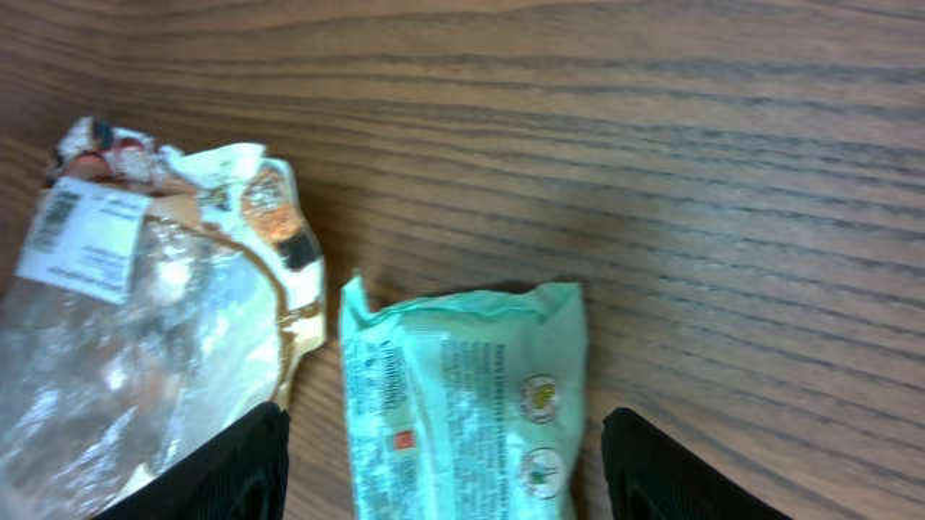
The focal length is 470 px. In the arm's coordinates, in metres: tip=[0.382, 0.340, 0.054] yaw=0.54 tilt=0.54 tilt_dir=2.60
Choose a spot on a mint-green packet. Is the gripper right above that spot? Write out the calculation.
Mint-green packet: pixel (464, 361)
Where the gripper would land: (487, 395)
Error right in the image ≈ -0.006 m
Error up in the image ≈ 0.008 m
Image right, in the arm's axes = (cos(yaw), sin(yaw)) = (cos(0.54), sin(0.54)) = (0.858, 0.514)
Image up, in the arm's axes = (-sin(yaw), cos(yaw)) = (-0.514, 0.858)
Move = error right · image right + error up · image up = -0.006 · (0.858, 0.514) + 0.008 · (-0.514, 0.858) = (-0.009, 0.004) m
Goal = tip + move = (0.382, 0.340) + (-0.009, 0.004) = (0.373, 0.344) m
Distance to move = √((-0.009)² + 0.004²) = 0.010 m
Lined up (within 0.02 m)? 0.010 < 0.02, so yes
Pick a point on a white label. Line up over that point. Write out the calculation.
White label: pixel (78, 250)
Where the gripper would land: (487, 395)
Error right in the image ≈ -0.150 m
Error up in the image ≈ 0.039 m
Image right, in the arm's axes = (cos(yaw), sin(yaw)) = (cos(0.54), sin(0.54)) = (0.858, 0.514)
Image up, in the arm's axes = (-sin(yaw), cos(yaw)) = (-0.514, 0.858)
Move = error right · image right + error up · image up = -0.150 · (0.858, 0.514) + 0.039 · (-0.514, 0.858) = (-0.149, -0.044) m
Goal = tip + move = (0.382, 0.340) + (-0.149, -0.044) = (0.233, 0.296) m
Distance to move = √((-0.149)² + (-0.044)²) = 0.155 m
Lined up before the move (within 0.02 m)? 0.155 ≥ 0.02, so no
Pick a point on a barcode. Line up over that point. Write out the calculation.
Barcode: pixel (65, 200)
Where the gripper would land: (487, 395)
Error right in the image ≈ -0.163 m
Error up in the image ≈ 0.058 m
Image right, in the arm's axes = (cos(yaw), sin(yaw)) = (cos(0.54), sin(0.54)) = (0.858, 0.514)
Image up, in the arm's axes = (-sin(yaw), cos(yaw)) = (-0.514, 0.858)
Move = error right · image right + error up · image up = -0.163 · (0.858, 0.514) + 0.058 · (-0.514, 0.858) = (-0.170, -0.034) m
Goal = tip + move = (0.382, 0.340) + (-0.170, -0.034) = (0.212, 0.306) m
Distance to move = √((-0.170)² + (-0.034)²) = 0.173 m
Lined up before the move (within 0.02 m)? 0.173 ≥ 0.02, so no
